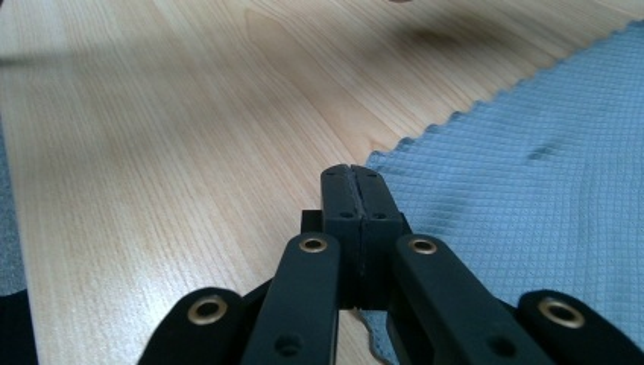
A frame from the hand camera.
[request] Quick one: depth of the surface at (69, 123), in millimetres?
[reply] Approximately 154 millimetres.
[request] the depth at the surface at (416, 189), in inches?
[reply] It's roughly 5.4 inches from the lens.
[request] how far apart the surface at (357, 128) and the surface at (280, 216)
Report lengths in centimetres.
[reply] roughly 5.8 centimetres
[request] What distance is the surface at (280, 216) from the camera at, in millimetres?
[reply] Somewhere near 130 millimetres.
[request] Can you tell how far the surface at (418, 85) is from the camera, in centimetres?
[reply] Close to 17.4 centimetres.
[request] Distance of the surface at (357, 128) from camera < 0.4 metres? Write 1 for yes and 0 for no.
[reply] 1
